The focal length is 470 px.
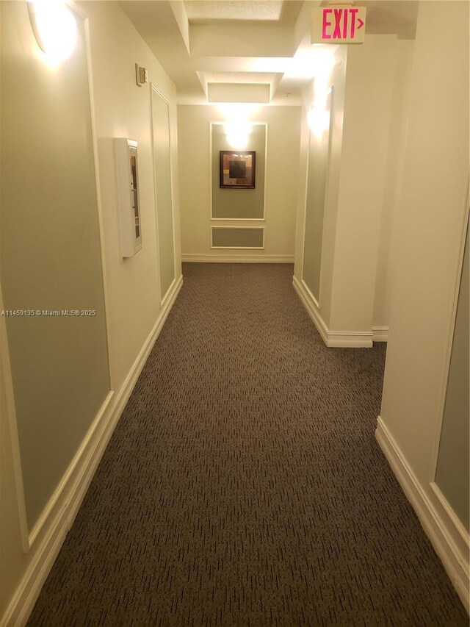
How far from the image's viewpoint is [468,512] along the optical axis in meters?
1.69

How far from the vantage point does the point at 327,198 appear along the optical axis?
4211 millimetres

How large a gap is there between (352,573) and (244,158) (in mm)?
6594

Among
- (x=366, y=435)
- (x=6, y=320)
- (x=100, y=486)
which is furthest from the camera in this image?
(x=366, y=435)

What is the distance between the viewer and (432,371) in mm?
2010

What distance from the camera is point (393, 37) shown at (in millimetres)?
3531

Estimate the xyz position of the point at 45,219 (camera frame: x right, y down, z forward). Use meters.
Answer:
(-0.73, -0.36, 1.80)

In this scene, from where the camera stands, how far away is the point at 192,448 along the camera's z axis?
2.63 meters

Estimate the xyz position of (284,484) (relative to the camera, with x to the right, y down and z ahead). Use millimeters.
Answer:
(246, 847, 2346)

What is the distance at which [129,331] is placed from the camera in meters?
3.28

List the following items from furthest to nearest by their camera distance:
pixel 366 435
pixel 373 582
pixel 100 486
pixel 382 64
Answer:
pixel 382 64, pixel 366 435, pixel 100 486, pixel 373 582

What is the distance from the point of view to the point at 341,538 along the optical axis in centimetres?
200

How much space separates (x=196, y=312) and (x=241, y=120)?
12.2 feet

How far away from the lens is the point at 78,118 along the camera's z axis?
2.18 m

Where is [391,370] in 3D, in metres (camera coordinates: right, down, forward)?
(0.84, 0.31, 2.53)

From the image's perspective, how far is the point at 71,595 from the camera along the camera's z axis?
5.65 ft

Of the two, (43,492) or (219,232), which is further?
(219,232)

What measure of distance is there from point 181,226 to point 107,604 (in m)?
6.55

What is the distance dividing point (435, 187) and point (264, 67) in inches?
125

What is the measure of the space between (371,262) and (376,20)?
1.78 meters

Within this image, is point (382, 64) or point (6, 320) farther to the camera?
point (382, 64)

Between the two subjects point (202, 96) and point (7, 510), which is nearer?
point (7, 510)

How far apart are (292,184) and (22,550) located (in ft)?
22.4
